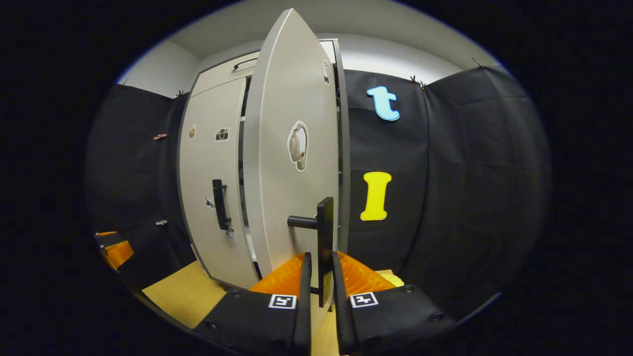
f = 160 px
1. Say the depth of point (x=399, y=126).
38.3 centimeters.
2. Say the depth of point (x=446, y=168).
32.0 centimeters.
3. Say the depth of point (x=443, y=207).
32.5 centimeters.
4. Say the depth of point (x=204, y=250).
20.6 centimeters.
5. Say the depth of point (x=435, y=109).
34.0 centimeters.
